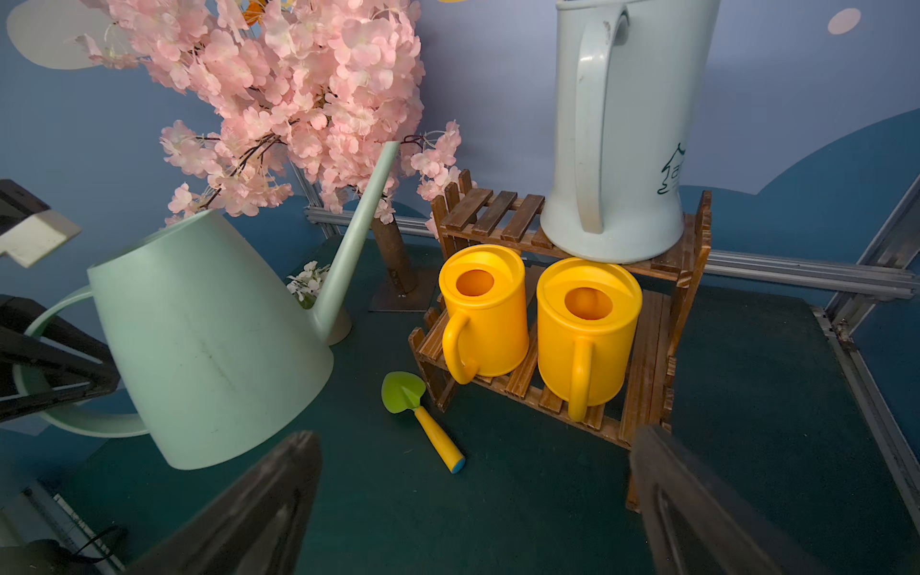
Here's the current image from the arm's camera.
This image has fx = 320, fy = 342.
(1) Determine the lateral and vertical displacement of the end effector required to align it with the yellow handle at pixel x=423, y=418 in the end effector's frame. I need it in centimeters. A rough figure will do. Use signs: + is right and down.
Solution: -6, 33
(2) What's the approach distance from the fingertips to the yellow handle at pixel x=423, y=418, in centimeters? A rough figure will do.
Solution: 29
